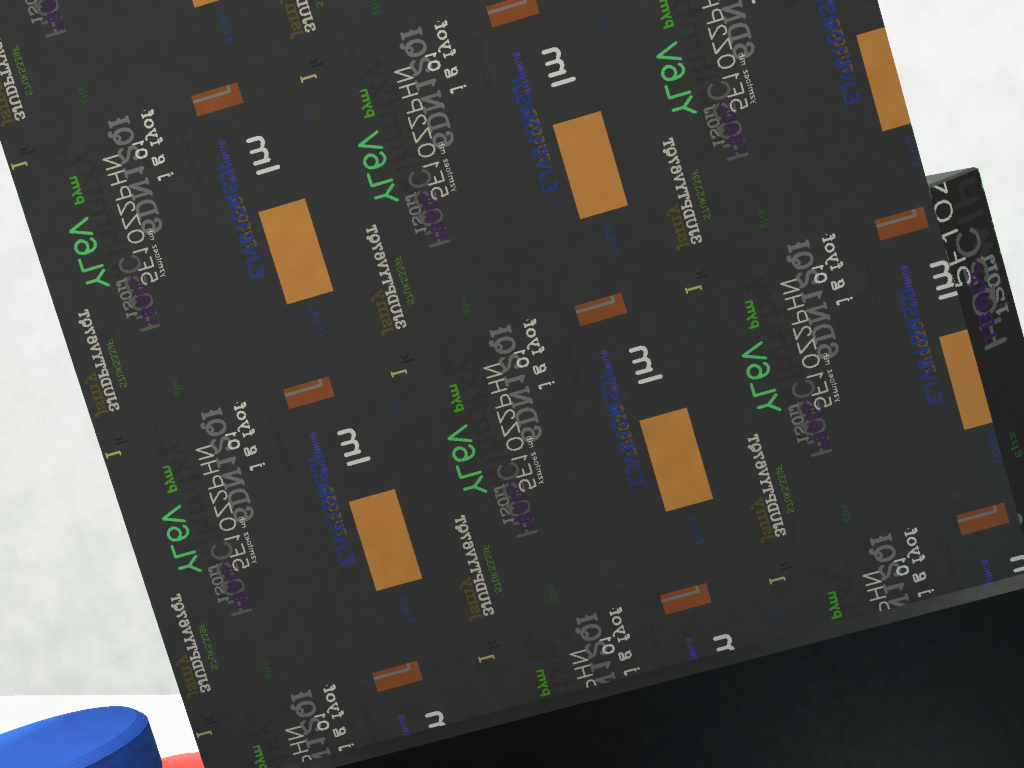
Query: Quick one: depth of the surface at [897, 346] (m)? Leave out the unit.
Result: 0.52
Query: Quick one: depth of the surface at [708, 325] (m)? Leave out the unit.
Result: 0.52
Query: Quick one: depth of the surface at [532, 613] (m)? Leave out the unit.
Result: 0.54
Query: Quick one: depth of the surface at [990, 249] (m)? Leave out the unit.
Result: 0.65
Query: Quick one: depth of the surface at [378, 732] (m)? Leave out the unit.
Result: 0.54
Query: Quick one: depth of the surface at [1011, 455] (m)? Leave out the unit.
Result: 0.65
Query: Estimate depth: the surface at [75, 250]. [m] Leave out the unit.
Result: 0.53
